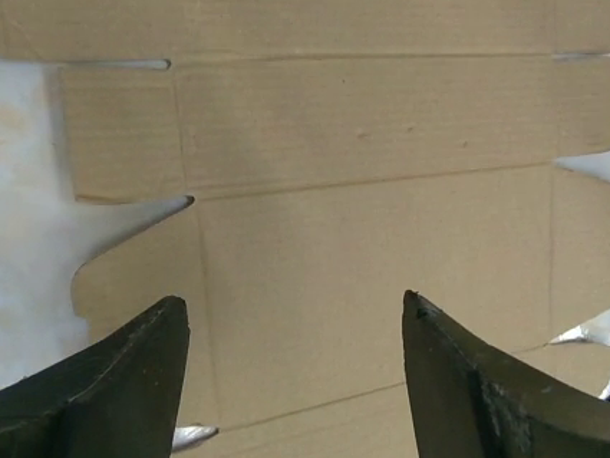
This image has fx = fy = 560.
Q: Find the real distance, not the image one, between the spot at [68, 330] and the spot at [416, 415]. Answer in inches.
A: Approximately 4.9 in
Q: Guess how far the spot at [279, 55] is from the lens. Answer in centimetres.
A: Approximately 21.3 cm
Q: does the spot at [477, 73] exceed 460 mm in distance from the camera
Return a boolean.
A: False
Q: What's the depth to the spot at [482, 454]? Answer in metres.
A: Approximately 0.084 m
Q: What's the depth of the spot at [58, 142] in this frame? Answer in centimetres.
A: Approximately 18.5 cm
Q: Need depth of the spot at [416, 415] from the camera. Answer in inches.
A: Approximately 5.1 in
